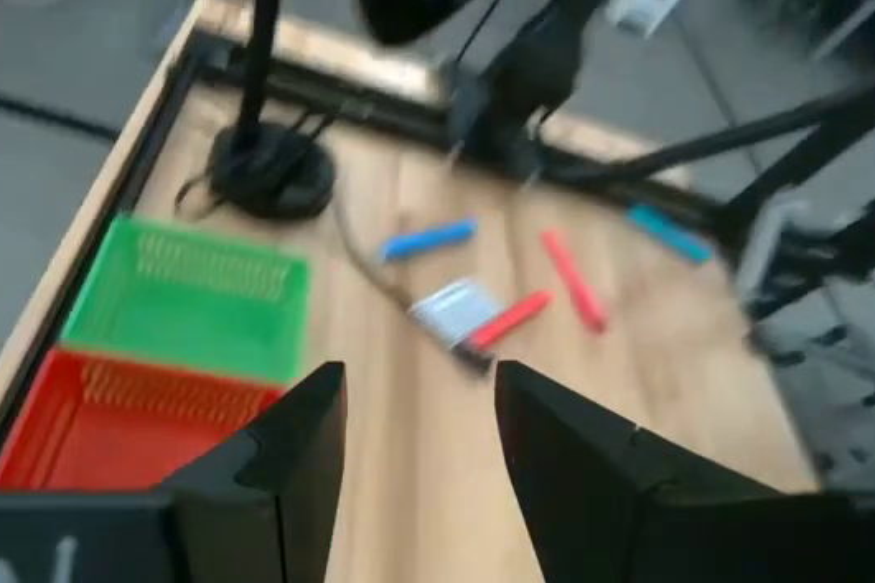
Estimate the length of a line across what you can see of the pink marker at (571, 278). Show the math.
Physical size ~ 13.6 cm
Opposite edges: (543, 232), (602, 329)
Apparent size = sqrt((602 - 543)**2 + (329 - 232)**2) = 114 px
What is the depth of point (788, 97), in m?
3.778
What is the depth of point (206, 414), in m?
0.380
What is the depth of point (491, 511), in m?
0.425
